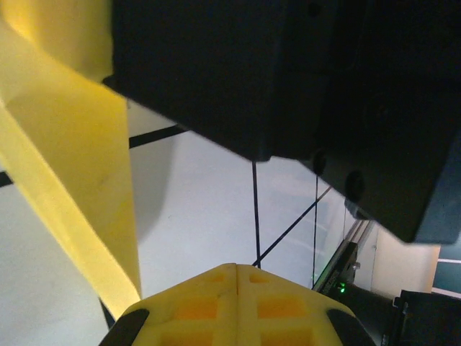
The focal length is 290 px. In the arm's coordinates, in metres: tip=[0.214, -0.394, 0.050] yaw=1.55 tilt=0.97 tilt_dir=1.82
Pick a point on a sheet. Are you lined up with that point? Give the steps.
Sheet: pixel (79, 166)
Going straight down, the gripper lands at: (153, 244)
Offset right in the image ≈ -0.026 m
Offset up in the image ≈ 0.037 m
Image right, in the arm's axes = (cos(yaw), sin(yaw)) = (cos(1.55), sin(1.55)) = (0.021, 1.000)
Image up, in the arm's axes = (-sin(yaw), cos(yaw)) = (-1.000, 0.021)
Move = offset right × image right + offset up × image up = -0.026 × (0.021, 1.000) + 0.037 × (-1.000, 0.021) = (-0.038, -0.025) m
Goal = tip + move = (0.214, -0.394) + (-0.038, -0.025) = (0.176, -0.419) m
Distance to move = √((-0.038)² + (-0.025)²) = 0.045 m
Lined up (within 0.02 m)? 0.045 ≥ 0.02, so no
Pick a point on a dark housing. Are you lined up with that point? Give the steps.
Dark housing: pixel (288, 86)
Going straight down, the gripper lands at: (153, 244)
Offset right in the image ≈ -0.009 m (measured in the arm's xy plane; from this camera angle, the point appears right of the landing spot)
Offset up in the image ≈ 0.059 m
Image right, in the arm's axes = (cos(yaw), sin(yaw)) = (cos(1.55), sin(1.55)) = (0.021, 1.000)
Image up, in the arm's axes = (-sin(yaw), cos(yaw)) = (-1.000, 0.021)
Move = offset right × image right + offset up × image up = -0.009 × (0.021, 1.000) + 0.059 × (-1.000, 0.021) = (-0.059, -0.008) m
Goal = tip + move = (0.214, -0.394) + (-0.059, -0.008) = (0.155, -0.402) m
Distance to move = √((-0.059)² + (-0.008)²) = 0.060 m
Lined up (within 0.02 m)? 0.060 ≥ 0.02, so no
